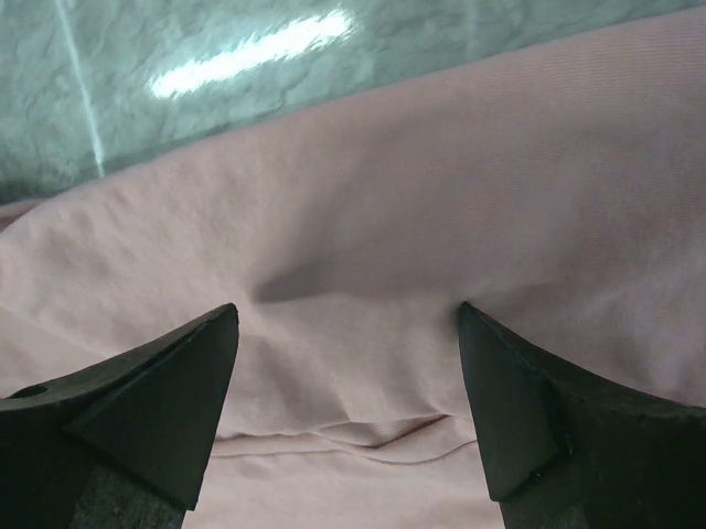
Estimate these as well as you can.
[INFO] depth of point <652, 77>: 104 mm
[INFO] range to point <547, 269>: 134 mm
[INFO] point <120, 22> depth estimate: 129 mm
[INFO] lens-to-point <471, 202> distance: 129 mm
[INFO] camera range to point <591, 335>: 141 mm
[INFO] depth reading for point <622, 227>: 122 mm
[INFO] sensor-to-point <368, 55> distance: 117 mm
